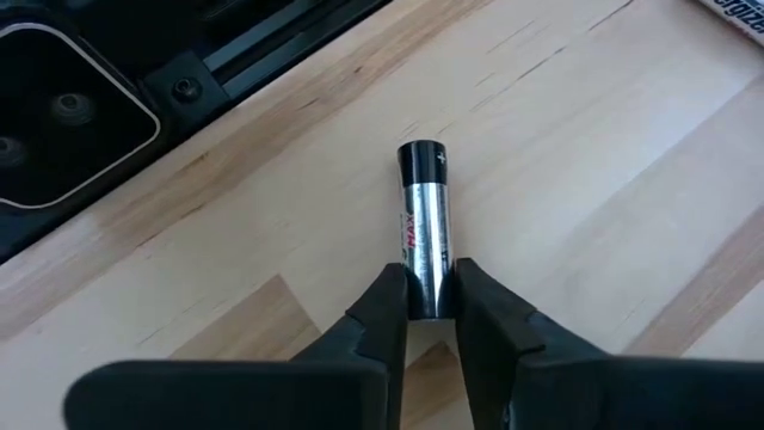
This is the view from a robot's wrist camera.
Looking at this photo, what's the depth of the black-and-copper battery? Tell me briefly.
About 9.3 cm.
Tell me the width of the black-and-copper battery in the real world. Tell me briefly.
Just about 1.2 cm.
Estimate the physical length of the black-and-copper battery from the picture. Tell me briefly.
around 4.4 cm
